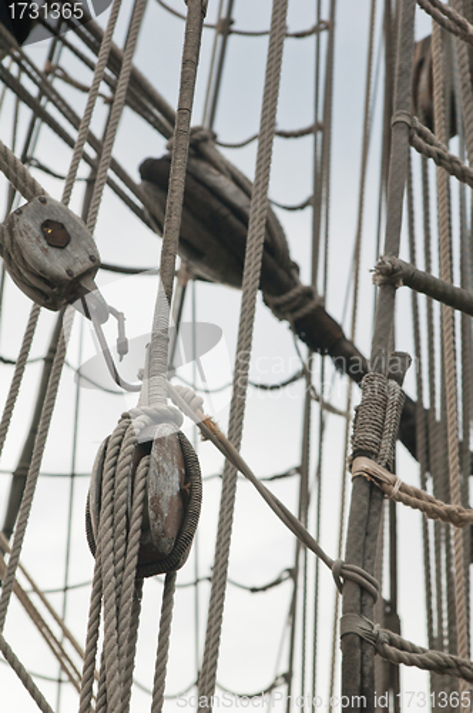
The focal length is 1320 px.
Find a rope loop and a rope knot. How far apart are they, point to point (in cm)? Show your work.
Rope loop: at (354, 576), depth ~ 207.3 cm
Rope knot: at (371, 415), depth ~ 219.5 cm
Gap across the image ~ 25.1 cm
Depth gap = 219.5 - 207.3 = 12.2 cm
Straight-line distance = sqrt(gap across the image**2 + depth gap**2) = sqrt(25.1**2 + 12.2**2) = 27.9 cm
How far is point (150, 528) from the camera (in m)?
1.895
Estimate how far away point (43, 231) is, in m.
1.972
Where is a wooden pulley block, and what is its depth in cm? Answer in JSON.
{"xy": [158, 499], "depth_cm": 190.0}
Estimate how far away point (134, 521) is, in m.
1.880
